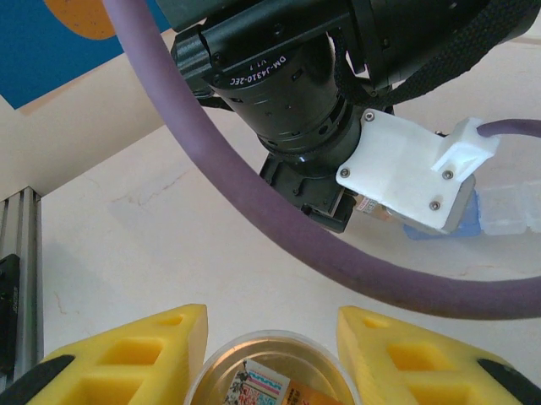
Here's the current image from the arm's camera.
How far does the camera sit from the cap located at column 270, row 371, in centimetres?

Maybe 8.1 centimetres.

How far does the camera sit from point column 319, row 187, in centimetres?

Maybe 22.1 centimetres.

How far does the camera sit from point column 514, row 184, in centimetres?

Maybe 29.8 centimetres.

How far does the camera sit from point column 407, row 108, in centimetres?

Maybe 43.1 centimetres.

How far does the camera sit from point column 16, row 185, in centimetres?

Maybe 61.8 centimetres.

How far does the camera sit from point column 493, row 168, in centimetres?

Maybe 32.1 centimetres.

